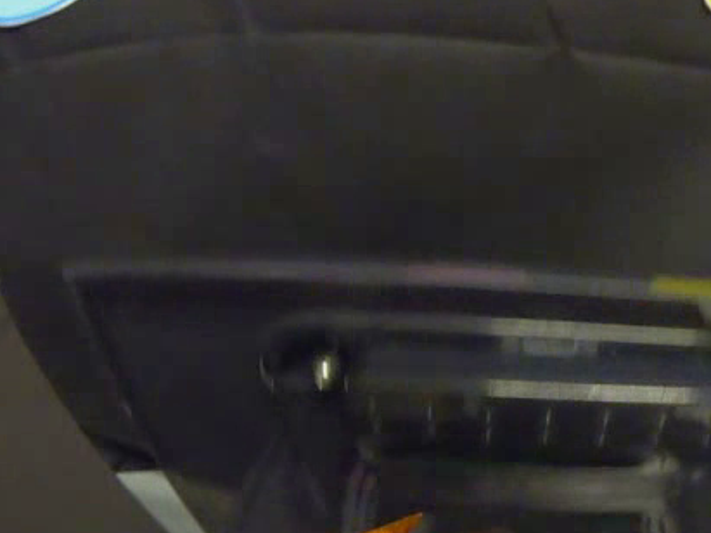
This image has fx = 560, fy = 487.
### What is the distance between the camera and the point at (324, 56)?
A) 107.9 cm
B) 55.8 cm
B

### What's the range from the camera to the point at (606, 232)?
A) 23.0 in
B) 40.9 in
A

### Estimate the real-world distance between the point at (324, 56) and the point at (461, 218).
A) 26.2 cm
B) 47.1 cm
A

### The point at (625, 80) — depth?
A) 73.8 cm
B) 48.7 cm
B

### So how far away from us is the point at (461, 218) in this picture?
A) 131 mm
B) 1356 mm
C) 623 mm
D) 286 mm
C

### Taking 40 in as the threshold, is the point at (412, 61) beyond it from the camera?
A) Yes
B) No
B

